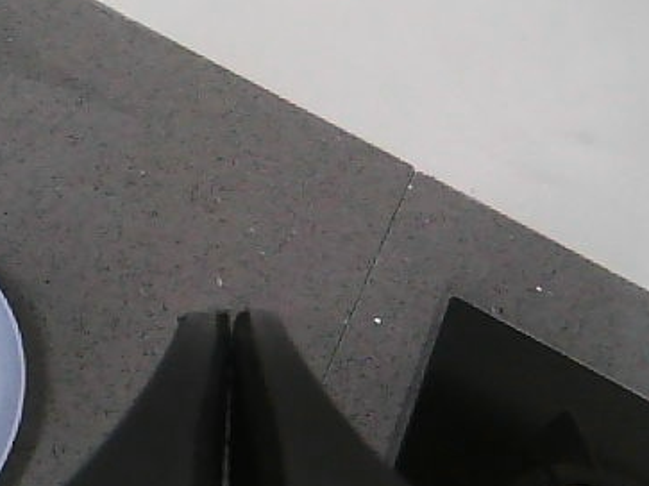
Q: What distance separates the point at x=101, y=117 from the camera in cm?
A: Approximately 66 centimetres
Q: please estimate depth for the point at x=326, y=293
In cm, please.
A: Approximately 63 centimetres
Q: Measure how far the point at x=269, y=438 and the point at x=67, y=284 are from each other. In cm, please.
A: Approximately 50 centimetres
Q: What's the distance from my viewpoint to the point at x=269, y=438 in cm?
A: Approximately 9 centimetres
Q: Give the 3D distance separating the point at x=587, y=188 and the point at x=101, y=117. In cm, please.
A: Approximately 37 centimetres
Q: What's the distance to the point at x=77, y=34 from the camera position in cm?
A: Approximately 70 centimetres
